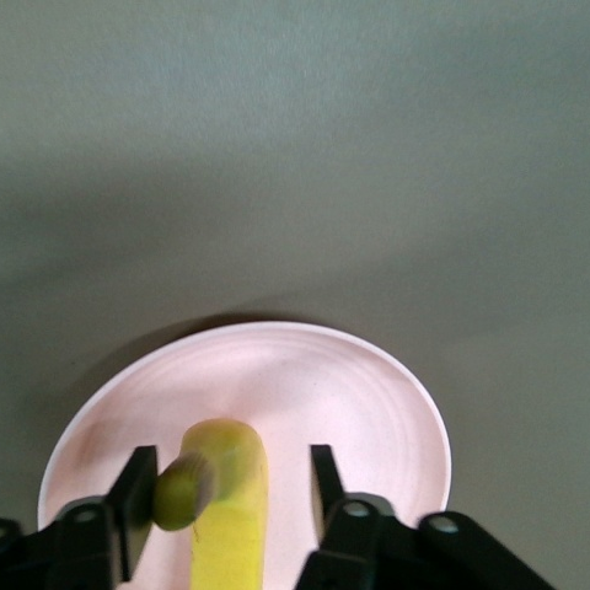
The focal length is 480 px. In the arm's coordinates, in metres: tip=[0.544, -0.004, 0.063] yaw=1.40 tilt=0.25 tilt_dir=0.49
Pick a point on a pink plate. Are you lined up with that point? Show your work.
Pink plate: pixel (361, 393)
Where the gripper would land: (228, 436)
Gap right in the image ≈ 0.067 m
Gap up in the image ≈ -0.008 m (as if seen from straight overhead; perspective puts the point's pixel above the landing spot)
Image right, in the arm's axes = (cos(yaw), sin(yaw)) = (cos(1.40), sin(1.40)) = (0.170, 0.985)
Image up, in the arm's axes = (-sin(yaw), cos(yaw)) = (-0.985, 0.170)
Move = gap right × image right + gap up × image up = 0.067 × (0.170, 0.985) + (-0.008) × (-0.985, 0.170) = (0.019, 0.065) m
Target = tip + move = (0.544, -0.004) + (0.019, 0.065) = (0.563, 0.061) m
Distance to move = √(0.019² + 0.065²) = 0.068 m
Lined up (within 0.02 m)? 0.068 ≥ 0.02, so no
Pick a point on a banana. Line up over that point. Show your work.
Banana: pixel (226, 515)
Where the gripper would land: (228, 436)
Gap right in the image ≈ -0.003 m
Gap up in the image ≈ -0.020 m
Image right, in the arm's axes = (cos(yaw), sin(yaw)) = (cos(1.40), sin(1.40)) = (0.170, 0.985)
Image up, in the arm's axes = (-sin(yaw), cos(yaw)) = (-0.985, 0.170)
Move = gap right × image right + gap up × image up = -0.003 × (0.170, 0.985) + (-0.020) × (-0.985, 0.170) = (0.019, -0.006) m
Target = tip + move = (0.544, -0.004) + (0.019, -0.006) = (0.563, -0.010) m
Distance to move = √(0.019² + (-0.006)²) = 0.01992 m
Lined up to begin with (within 0.02 m)? 0.01992 < 0.02, so yes
